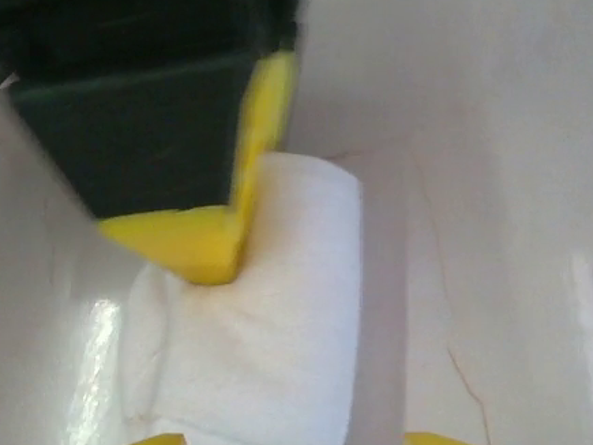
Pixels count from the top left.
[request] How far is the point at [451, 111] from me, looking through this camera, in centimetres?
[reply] Roughly 19.6 centimetres.
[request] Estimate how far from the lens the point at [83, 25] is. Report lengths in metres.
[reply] 0.090 metres, roughly.
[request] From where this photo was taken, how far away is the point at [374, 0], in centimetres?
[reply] Depth: 23.0 centimetres.
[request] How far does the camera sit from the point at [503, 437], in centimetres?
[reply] Depth: 14.0 centimetres.
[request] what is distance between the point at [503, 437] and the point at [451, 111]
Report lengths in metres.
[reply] Roughly 0.112 metres in a straight line.
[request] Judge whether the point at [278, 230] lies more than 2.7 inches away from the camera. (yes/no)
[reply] yes
